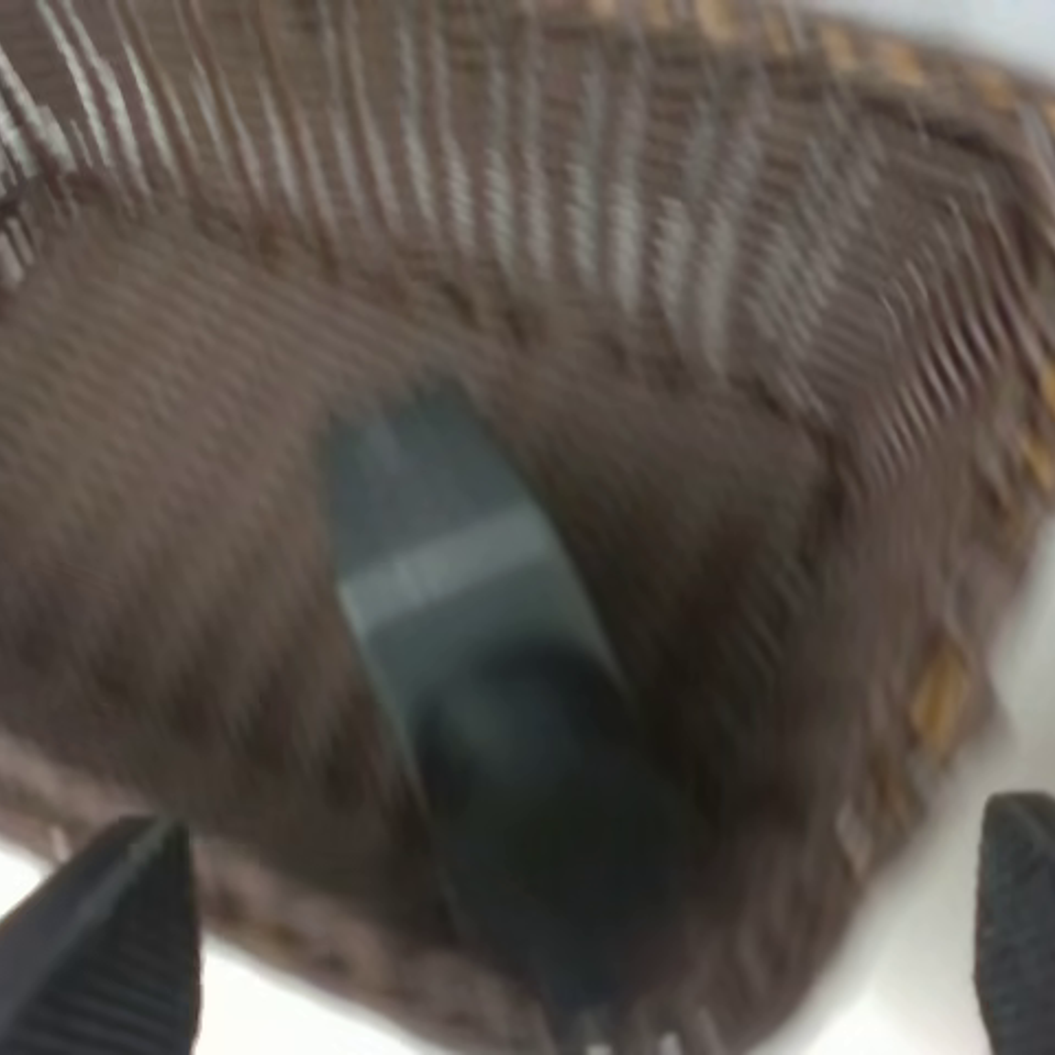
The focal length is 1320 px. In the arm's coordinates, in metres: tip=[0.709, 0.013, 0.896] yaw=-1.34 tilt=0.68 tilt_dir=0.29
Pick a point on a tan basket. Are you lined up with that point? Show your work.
Tan basket: at (783, 451)
Spot straight below the gripper: (598, 905)
Gap right in the picture ≈ 0.048 m
Gap up in the picture ≈ 0.109 m
Picture right, in the arm's axes = (cos(yaw), sin(yaw)) = (cos(-1.34), sin(-1.34)) = (0.229, -0.973)
Picture up, in the arm's axes = (-sin(yaw), cos(yaw)) = (0.973, 0.229)
Move = gap right × picture right + gap up × picture up = 0.048 × (0.229, -0.973) + 0.109 × (0.973, 0.229) = (0.117, -0.022) m
Target = tip + move = (0.709, 0.013) + (0.117, -0.022) = (0.826, -0.009) m
Distance to move = √(0.117² + (-0.022)²) = 0.119 m
Lined up (within 0.02 m)? 0.119 ≥ 0.02, so no
